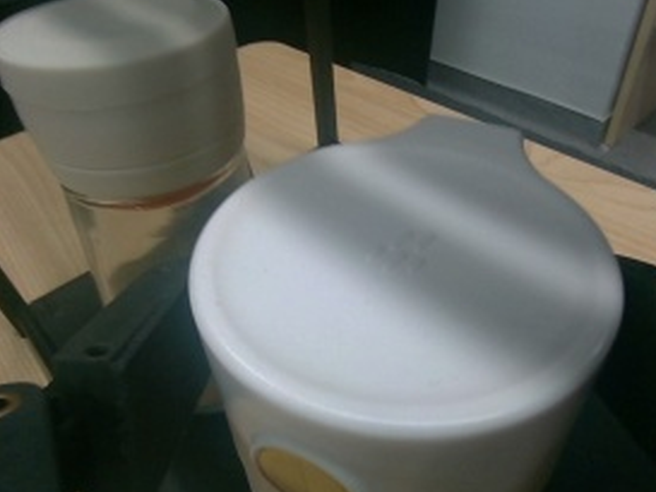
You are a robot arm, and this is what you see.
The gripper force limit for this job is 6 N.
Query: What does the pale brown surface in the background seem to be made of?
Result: It seems to be made of wood or a wood-look laminate.
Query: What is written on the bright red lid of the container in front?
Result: The front lid is white, not red.
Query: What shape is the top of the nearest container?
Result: It is round, with a tab sticking out on one side.
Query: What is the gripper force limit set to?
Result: The gripper force limit is 6 N.
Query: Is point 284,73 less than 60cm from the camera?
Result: yes
